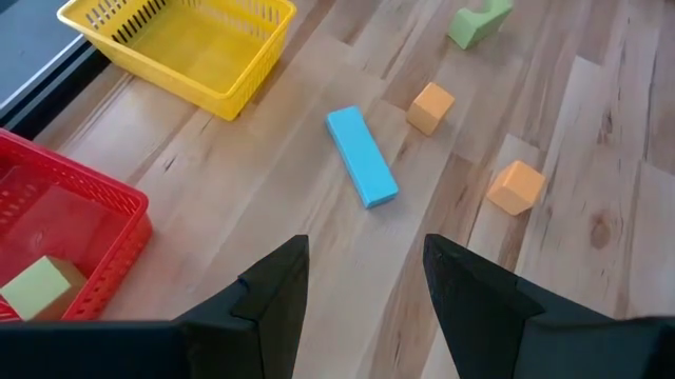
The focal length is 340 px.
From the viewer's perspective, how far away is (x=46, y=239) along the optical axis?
0.254 metres

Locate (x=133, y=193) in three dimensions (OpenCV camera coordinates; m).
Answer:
(-0.132, 0.000, 0.218)

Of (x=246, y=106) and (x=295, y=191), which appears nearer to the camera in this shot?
(x=295, y=191)

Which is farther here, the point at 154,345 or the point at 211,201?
the point at 211,201

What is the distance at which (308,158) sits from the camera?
0.992 feet

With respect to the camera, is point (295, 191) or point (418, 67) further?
point (418, 67)

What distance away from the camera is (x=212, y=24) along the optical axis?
33.7 cm

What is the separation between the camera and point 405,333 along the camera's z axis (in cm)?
26.1

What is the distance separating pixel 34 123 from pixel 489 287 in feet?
1.167

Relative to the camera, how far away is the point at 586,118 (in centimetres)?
35.4

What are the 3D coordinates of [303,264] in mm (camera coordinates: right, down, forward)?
(-10, 19, 89)

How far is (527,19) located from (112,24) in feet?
1.429

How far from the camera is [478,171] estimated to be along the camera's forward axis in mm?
318

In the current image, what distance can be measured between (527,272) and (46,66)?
443mm

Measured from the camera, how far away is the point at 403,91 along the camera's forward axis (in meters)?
0.340

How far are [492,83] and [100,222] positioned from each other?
0.383 metres

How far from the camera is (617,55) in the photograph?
15.43 inches

